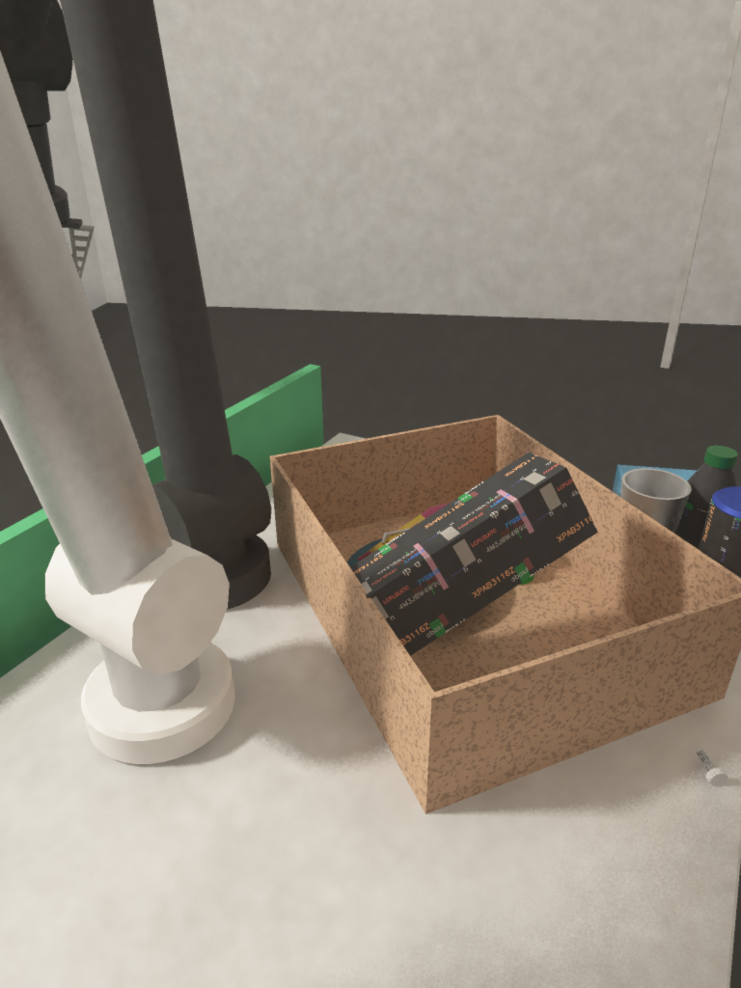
Let me know how far beyond the box seen at (475, 549) the spot at (595, 155) sits along the viewing direction. I need it in inches.
Answer: It's 120.3 in farther away.
Let me know how far beyond the spot at (562, 743) the spot at (661, 415) sits along the viewing direction. I need it in inches.
Answer: It's 89.1 in farther away.
Let me know how far beyond the bolt seen at (713, 772) the spot at (441, 429) sits along the viewing direction. I need it in inches.
Answer: It's 12.5 in farther away.
Guess how far the spot at (205, 638) is from the lens. I need it in inches.
Answer: The camera is 22.2 in from the spot at (205, 638).
Say the depth of the spot at (150, 844). I need it in inches.
Answer: The depth is 20.1 in.
